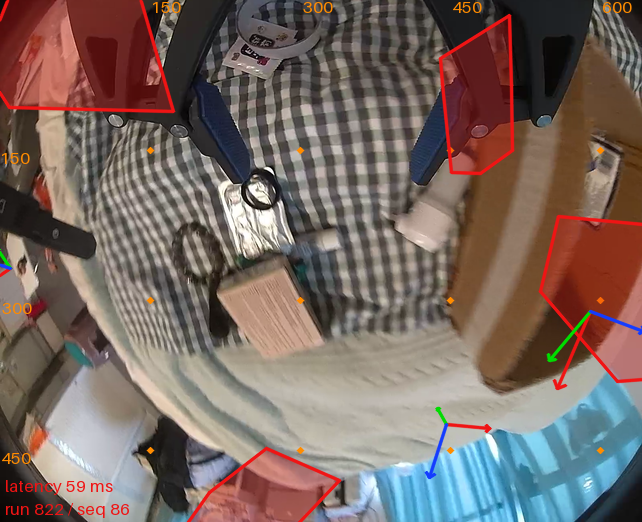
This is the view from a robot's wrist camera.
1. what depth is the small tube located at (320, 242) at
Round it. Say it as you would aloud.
Twenty-five centimetres.
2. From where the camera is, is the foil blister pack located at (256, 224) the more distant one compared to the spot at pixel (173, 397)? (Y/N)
N.
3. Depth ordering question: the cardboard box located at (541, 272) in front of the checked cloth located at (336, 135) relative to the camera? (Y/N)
Y.
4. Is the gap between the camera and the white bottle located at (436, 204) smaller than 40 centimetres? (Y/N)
Y.
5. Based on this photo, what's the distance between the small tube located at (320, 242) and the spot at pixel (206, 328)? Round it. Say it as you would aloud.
Twenty centimetres.
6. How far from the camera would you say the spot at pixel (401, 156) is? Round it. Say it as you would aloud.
Twenty centimetres.
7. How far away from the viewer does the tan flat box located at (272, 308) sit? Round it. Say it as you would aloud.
Twenty-three centimetres.
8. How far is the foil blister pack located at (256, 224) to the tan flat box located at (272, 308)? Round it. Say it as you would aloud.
Eight centimetres.
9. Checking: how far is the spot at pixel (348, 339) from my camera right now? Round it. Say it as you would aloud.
Twenty-eight centimetres.
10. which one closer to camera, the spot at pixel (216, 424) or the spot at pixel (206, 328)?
The spot at pixel (206, 328).
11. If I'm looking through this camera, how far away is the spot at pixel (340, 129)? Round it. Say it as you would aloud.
Nineteen centimetres.
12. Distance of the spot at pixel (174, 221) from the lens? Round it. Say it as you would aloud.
Twenty-five centimetres.
